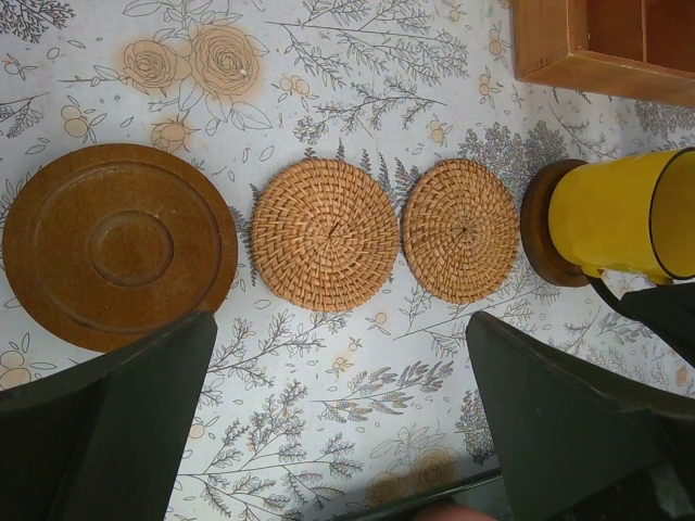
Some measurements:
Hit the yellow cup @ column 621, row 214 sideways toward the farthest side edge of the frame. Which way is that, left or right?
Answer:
left
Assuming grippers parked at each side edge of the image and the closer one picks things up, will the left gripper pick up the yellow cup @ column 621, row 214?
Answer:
no
